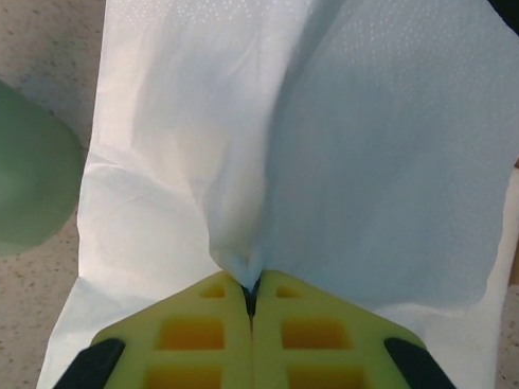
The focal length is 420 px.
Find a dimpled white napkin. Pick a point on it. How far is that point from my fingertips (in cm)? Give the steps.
Where the fingertips would meet: at (252, 293), depth ~ 9.3 cm
Dimpled white napkin: at (308, 92), depth ~ 11.5 cm
Ahead = object depth - fingertip depth = 11.5 - 9.3 = 2.2 cm
Right of the fingertips ~ 1.6 cm
Down from the fingertips ~ -4.7 cm
Total distance = sqrt(ahead**2 + right**2 + down**2) = sqrt(2.2**2 + 1.6**2 + (-4.7)**2) = 5.4 cm
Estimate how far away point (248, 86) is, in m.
0.11
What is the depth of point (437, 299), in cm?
14.2
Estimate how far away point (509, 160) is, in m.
0.13
